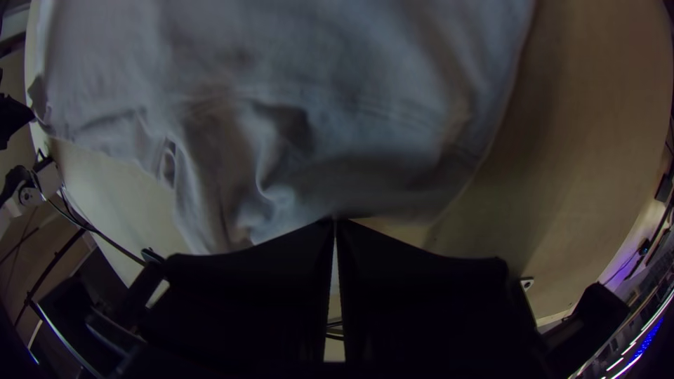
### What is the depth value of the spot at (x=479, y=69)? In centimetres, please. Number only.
9.1

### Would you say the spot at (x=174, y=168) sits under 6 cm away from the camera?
no

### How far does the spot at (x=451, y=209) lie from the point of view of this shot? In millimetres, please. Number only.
128

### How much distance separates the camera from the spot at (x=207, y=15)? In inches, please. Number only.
3.7

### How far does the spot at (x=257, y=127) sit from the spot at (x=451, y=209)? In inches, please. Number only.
4.5

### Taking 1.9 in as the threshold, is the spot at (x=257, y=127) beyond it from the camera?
yes

